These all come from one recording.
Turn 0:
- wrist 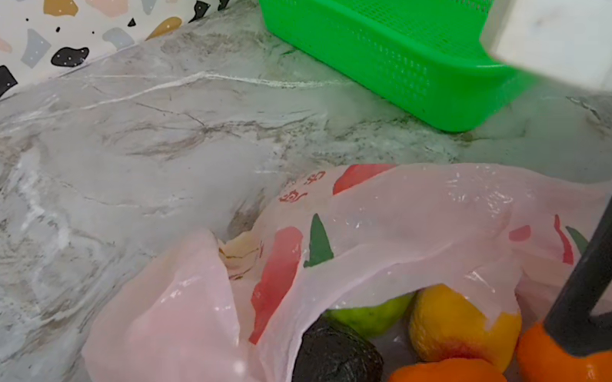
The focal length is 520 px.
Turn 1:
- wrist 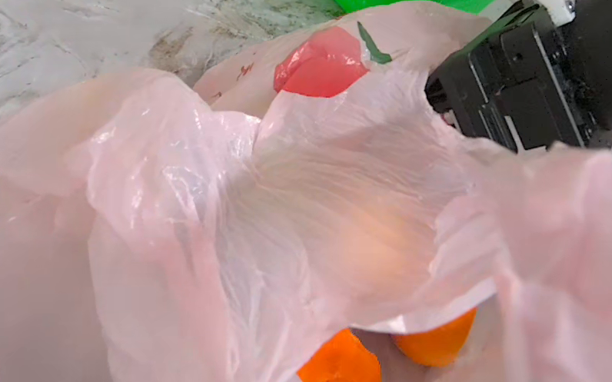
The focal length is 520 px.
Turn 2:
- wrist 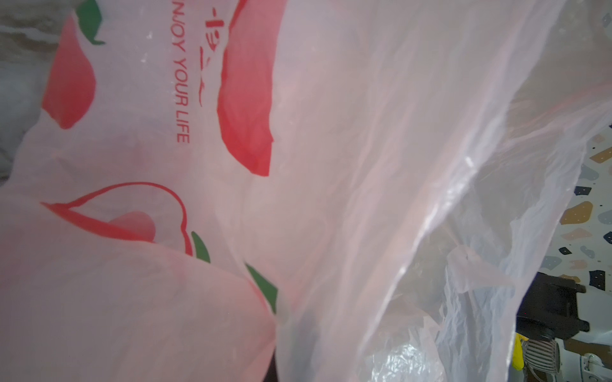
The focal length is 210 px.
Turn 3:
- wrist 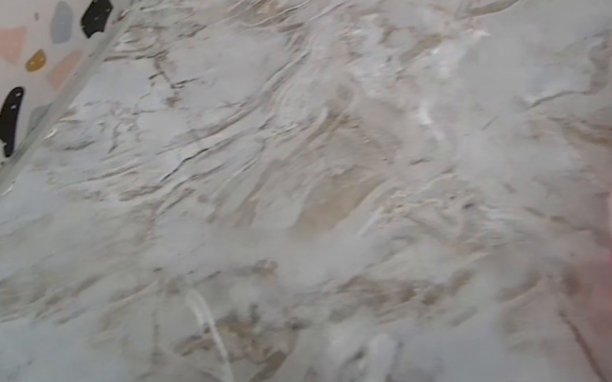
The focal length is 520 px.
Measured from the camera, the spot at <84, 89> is 0.39 metres away.
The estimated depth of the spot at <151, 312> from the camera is 0.27 metres.
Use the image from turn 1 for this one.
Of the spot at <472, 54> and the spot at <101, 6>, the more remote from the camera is the spot at <101, 6>.
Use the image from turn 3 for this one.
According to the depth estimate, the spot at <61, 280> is 0.28 metres from the camera.
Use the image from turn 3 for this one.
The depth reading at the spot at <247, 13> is 0.44 metres.
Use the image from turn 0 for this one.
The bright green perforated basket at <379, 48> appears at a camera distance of 0.50 metres.
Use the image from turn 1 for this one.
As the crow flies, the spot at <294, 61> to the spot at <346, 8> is 0.27 metres.
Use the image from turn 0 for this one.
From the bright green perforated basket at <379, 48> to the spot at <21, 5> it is 0.41 metres.
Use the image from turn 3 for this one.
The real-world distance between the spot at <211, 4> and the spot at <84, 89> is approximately 0.14 metres.
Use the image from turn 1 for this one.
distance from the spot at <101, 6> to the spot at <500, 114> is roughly 0.33 metres
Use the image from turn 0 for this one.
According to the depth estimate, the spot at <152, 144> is 0.50 metres from the camera.
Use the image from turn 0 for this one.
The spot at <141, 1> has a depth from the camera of 0.64 metres.
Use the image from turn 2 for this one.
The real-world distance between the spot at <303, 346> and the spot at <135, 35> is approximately 0.17 metres.
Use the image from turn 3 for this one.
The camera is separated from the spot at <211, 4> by 0.45 metres.
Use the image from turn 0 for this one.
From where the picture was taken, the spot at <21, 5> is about 0.54 metres away.
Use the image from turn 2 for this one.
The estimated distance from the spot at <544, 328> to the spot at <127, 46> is 0.53 metres.
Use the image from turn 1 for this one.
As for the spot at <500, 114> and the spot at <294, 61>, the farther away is the spot at <294, 61>.
